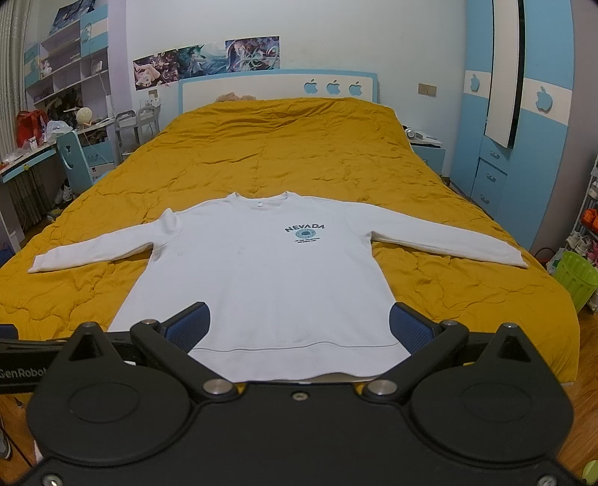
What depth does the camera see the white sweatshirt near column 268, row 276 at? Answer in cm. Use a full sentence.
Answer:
Seen from the camera, the white sweatshirt near column 268, row 276 lies at a depth of 49.3 centimetres.
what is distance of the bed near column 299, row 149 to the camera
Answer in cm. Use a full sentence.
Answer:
From the lens, the bed near column 299, row 149 is about 126.8 centimetres away.
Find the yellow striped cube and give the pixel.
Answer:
I don't see a yellow striped cube.
